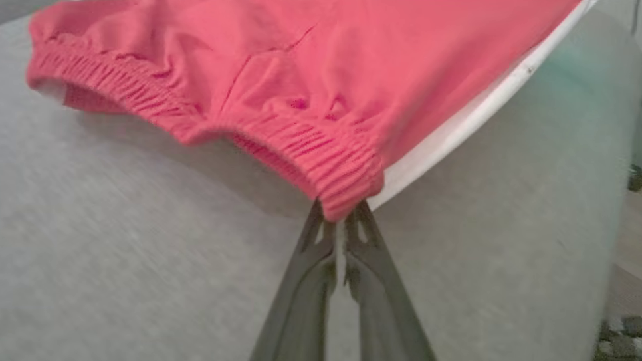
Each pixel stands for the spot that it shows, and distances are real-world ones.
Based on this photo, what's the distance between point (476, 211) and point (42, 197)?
0.222 metres
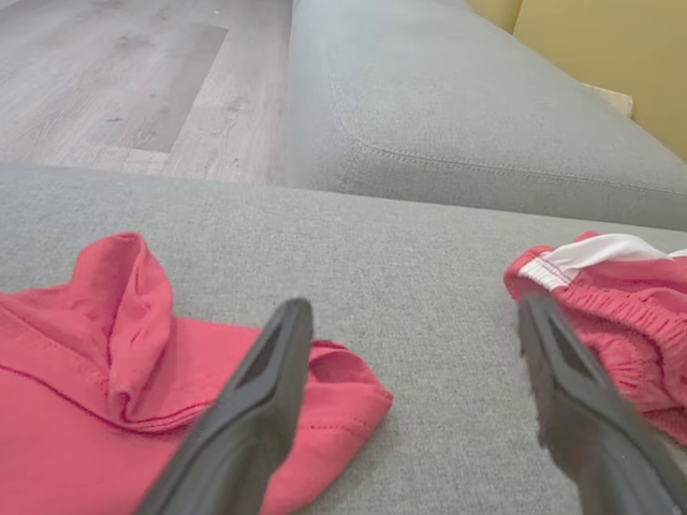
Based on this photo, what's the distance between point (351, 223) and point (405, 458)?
0.189 metres
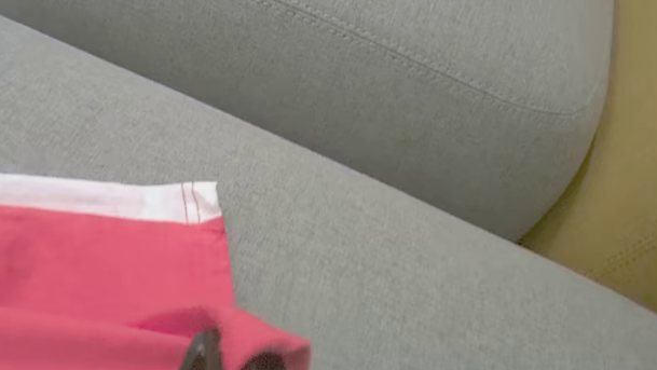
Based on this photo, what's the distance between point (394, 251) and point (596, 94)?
0.298 metres
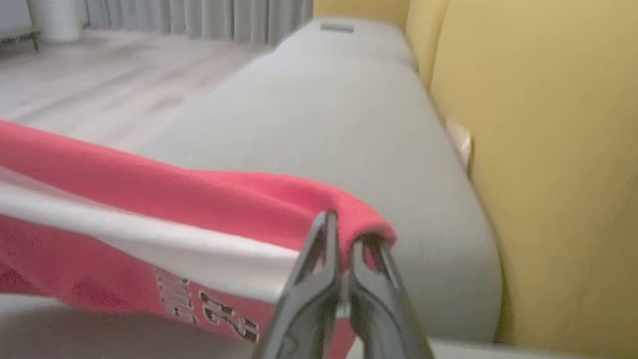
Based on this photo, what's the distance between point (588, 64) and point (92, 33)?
3.825 metres
